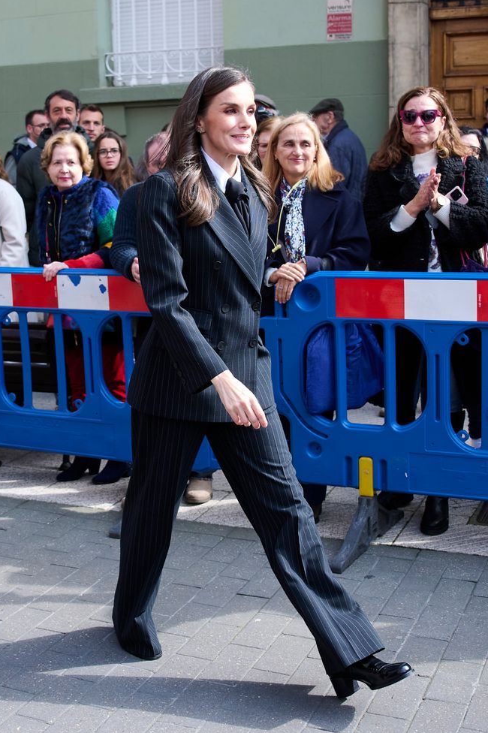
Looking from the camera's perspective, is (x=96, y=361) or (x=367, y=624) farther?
(x=96, y=361)

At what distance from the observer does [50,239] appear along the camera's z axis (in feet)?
19.3

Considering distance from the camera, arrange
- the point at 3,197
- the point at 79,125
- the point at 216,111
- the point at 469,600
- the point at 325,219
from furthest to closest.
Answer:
the point at 79,125
the point at 3,197
the point at 325,219
the point at 469,600
the point at 216,111

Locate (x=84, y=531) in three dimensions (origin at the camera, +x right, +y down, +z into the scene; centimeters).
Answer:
(-77, 79, 500)

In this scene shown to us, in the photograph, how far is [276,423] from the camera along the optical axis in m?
3.41

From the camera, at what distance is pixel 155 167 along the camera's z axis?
18.3ft

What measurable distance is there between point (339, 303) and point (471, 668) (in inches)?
69.5

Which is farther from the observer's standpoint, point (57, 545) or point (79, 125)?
point (79, 125)

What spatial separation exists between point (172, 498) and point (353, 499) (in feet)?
6.76

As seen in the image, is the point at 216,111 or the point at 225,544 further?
the point at 225,544

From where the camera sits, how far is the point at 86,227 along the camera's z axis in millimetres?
5764

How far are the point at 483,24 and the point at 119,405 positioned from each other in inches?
261

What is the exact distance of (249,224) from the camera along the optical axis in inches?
131

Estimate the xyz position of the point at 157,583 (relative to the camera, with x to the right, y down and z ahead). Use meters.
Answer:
(-0.31, 0.77, 3.70)

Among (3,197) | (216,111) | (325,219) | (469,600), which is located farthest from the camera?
(3,197)

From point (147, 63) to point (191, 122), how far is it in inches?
344

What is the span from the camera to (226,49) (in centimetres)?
1079

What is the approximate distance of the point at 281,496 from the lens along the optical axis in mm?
3346

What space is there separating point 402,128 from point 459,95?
570 centimetres

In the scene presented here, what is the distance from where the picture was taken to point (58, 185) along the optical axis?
19.2ft

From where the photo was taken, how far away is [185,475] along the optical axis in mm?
3522

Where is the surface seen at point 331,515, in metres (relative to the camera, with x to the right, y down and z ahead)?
(0.44, 0.74, 5.19)

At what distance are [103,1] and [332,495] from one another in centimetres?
781
